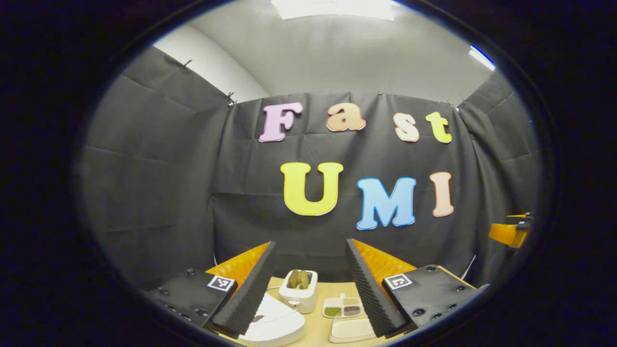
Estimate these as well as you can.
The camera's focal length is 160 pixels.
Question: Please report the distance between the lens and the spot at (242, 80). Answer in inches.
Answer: 69.2 in

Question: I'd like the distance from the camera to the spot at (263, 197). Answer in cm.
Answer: 87.9 cm

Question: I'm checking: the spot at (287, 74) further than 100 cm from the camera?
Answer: Yep

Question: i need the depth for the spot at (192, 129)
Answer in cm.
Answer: 75.0 cm

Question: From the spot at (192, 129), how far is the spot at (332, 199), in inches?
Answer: 40.2 in

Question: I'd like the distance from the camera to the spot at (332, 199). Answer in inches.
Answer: 32.6 in

